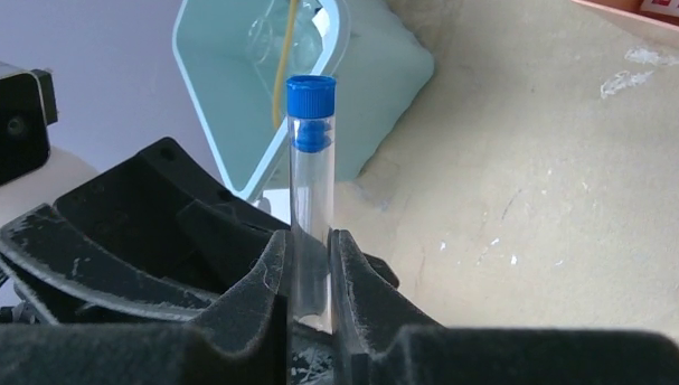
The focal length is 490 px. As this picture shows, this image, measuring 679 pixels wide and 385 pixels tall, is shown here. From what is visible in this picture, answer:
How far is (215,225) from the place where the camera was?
19.2 centimetres

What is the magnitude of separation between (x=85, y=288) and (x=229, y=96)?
441 millimetres

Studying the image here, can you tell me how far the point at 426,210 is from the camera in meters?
0.470

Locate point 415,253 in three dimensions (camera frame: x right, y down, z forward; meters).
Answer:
(0.073, 0.059, 0.479)

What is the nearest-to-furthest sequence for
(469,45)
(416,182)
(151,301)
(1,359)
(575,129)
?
(1,359), (151,301), (575,129), (469,45), (416,182)

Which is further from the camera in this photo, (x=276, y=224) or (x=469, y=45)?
(x=469, y=45)

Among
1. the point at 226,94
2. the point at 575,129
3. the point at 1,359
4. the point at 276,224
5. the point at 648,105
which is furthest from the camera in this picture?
the point at 226,94

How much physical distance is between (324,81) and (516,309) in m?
0.334

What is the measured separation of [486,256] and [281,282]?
35.0 cm

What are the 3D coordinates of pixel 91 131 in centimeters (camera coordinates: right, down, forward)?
(-35.2, -8.6, 67.0)

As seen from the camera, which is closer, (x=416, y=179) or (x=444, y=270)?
(x=444, y=270)

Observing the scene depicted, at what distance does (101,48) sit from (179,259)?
585mm

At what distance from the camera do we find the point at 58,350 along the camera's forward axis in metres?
0.033

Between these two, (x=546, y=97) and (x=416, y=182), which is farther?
(x=416, y=182)

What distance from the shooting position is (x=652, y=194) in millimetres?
326

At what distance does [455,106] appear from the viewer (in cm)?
44.6

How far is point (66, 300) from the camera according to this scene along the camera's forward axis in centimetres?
16.1

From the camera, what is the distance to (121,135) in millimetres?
698

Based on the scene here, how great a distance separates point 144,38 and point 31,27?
146mm

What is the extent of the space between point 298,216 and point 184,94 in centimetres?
67.2

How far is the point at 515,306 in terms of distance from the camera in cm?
39.9

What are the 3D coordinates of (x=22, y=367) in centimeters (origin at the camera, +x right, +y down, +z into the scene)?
(-2.1, 1.2, 3.2)

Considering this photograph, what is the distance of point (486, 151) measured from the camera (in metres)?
0.422
